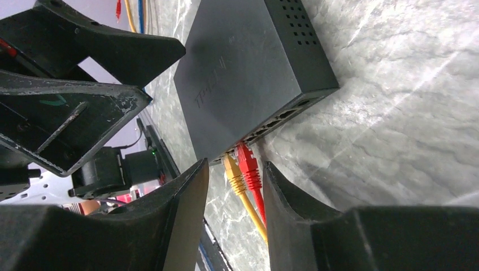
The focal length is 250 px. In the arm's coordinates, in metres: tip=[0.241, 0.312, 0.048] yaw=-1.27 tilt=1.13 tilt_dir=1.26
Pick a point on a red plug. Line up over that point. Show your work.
Red plug: at (247, 160)
Going straight down, the gripper lands at: (280, 153)
Error right in the picture ≈ -0.017 m
Error up in the picture ≈ -0.007 m
Picture right, in the arm's axes = (cos(yaw), sin(yaw)) = (cos(-1.27), sin(-1.27)) = (0.296, -0.955)
Picture up, in the arm's axes = (-sin(yaw), cos(yaw)) = (0.955, 0.296)
Move = error right · picture right + error up · picture up = -0.017 · (0.296, -0.955) + (-0.007) · (0.955, 0.296) = (-0.012, 0.014) m
Target = tip + move = (0.241, 0.312) + (-0.012, 0.014) = (0.229, 0.326) m
Length of the move = √((-0.012)² + 0.014²) = 0.018 m
Already lined up (within 0.02 m)? 0.018 < 0.02, so yes
